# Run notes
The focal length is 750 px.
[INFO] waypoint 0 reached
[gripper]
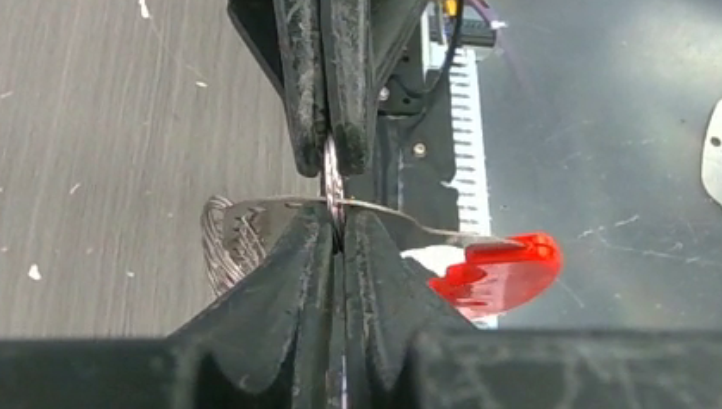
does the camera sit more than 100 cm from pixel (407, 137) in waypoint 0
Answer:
Nope.
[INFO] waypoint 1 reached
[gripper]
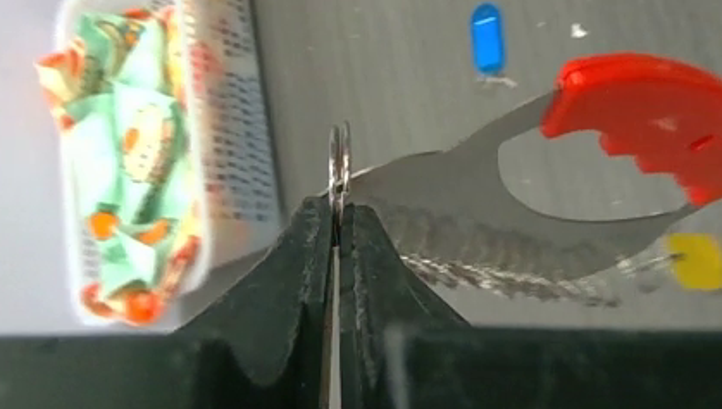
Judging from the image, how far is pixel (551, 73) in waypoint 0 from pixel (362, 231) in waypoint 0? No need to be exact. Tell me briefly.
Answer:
It's about 55 cm.
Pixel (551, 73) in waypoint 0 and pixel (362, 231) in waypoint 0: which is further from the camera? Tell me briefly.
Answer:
Probably pixel (551, 73) in waypoint 0.
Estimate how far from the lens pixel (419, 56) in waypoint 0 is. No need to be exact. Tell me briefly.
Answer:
Close to 61 cm.
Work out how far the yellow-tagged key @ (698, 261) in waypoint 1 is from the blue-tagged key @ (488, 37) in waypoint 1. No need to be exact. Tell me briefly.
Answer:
I get 19 cm.
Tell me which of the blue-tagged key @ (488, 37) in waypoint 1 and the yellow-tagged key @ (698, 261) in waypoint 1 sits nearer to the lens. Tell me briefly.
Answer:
The yellow-tagged key, it seems.
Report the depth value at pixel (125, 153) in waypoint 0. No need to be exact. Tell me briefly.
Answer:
Its depth is about 55 cm.
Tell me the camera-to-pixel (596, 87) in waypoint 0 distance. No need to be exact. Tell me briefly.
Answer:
Maybe 64 cm.
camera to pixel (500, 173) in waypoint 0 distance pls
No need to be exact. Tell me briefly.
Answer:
Looks like 59 cm.
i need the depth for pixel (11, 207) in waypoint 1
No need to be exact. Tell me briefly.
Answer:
Approximately 74 cm.
